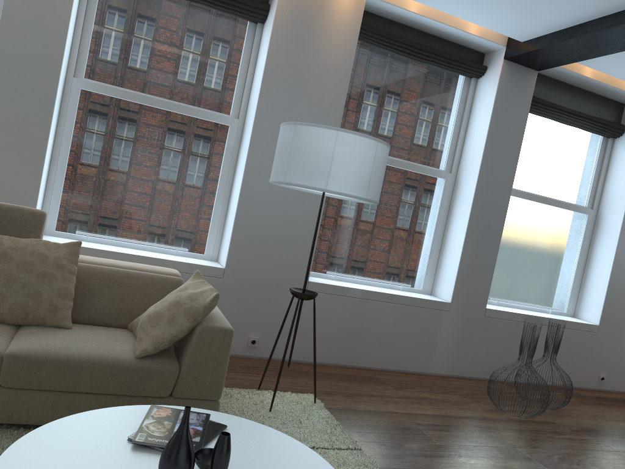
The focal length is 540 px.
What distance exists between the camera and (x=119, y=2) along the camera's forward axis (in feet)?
13.2

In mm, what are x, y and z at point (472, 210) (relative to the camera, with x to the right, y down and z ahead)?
(1438, -216, 4857)

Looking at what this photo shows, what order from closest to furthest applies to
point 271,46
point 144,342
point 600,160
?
point 144,342 → point 271,46 → point 600,160

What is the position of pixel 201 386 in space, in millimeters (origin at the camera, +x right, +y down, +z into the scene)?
(-548, 750, 2675)

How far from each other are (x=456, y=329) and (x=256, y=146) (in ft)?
8.07

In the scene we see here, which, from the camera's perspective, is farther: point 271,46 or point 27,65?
point 271,46

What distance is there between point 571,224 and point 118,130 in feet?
14.9

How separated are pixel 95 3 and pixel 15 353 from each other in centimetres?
273

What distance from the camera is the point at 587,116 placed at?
5.41 meters

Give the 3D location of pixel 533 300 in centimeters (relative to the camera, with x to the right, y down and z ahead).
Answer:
(231, 68, 564)

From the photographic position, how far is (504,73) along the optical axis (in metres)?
4.81

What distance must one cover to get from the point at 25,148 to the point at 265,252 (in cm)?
182

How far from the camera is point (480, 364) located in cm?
508

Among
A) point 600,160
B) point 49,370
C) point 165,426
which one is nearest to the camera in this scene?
point 165,426

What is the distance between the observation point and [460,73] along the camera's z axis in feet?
16.4

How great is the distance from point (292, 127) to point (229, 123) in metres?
1.35

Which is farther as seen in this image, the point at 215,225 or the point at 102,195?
the point at 215,225

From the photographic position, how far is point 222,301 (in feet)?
13.7

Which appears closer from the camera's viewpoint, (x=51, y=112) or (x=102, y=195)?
(x=51, y=112)

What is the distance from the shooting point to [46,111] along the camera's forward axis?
11.9ft

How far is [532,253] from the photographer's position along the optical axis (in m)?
5.57

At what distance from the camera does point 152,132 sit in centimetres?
417

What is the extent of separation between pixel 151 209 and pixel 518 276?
3.67 meters
